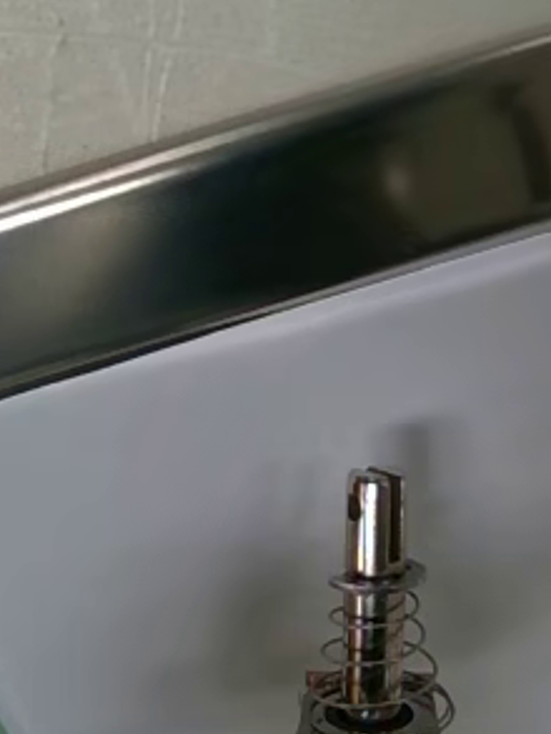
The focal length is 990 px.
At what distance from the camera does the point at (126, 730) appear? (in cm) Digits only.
11.9

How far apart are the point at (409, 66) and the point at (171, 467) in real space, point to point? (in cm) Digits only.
4.8

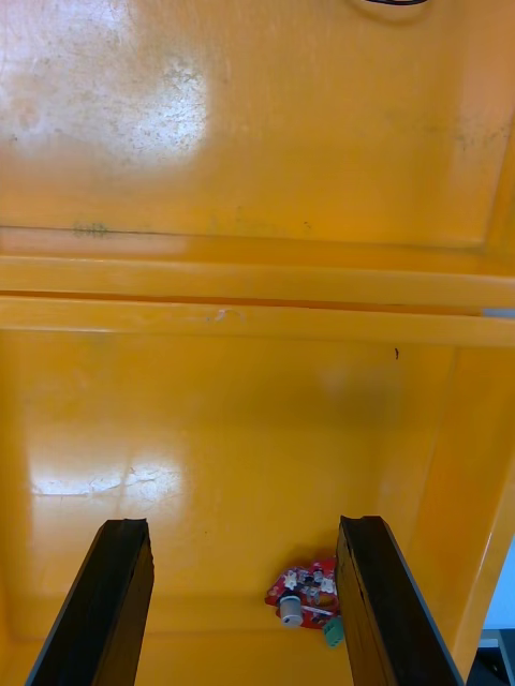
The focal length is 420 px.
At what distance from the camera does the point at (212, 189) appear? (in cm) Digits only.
22.8

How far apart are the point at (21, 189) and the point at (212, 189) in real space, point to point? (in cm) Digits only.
10.0

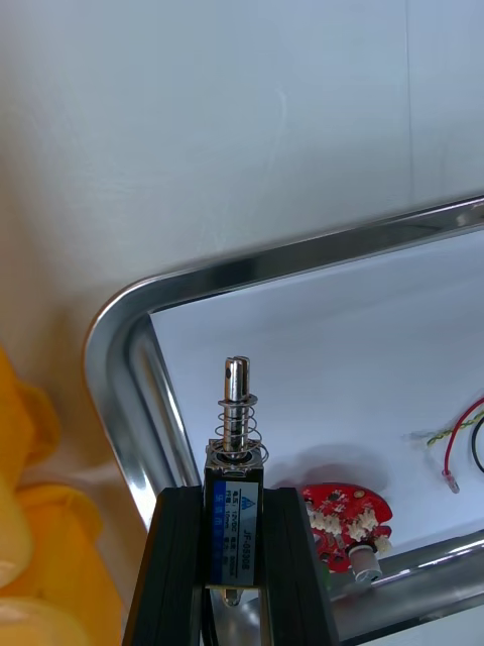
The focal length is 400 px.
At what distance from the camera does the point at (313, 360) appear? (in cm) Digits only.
20.5

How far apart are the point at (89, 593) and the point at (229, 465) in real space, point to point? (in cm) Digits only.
14.7

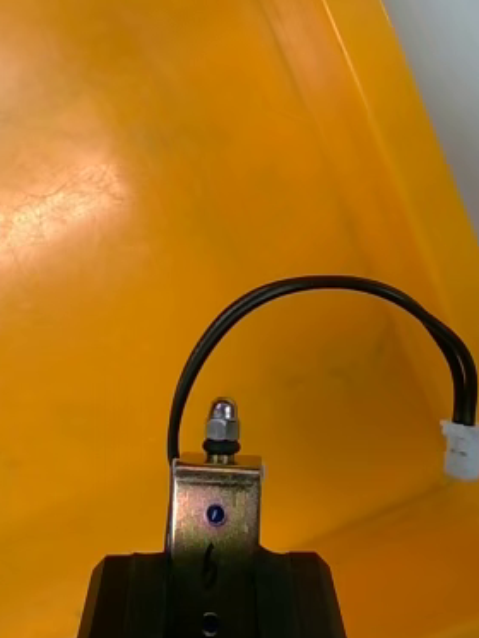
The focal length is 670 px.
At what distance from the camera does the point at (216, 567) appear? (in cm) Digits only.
10.2

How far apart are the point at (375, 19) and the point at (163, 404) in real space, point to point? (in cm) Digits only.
15.8

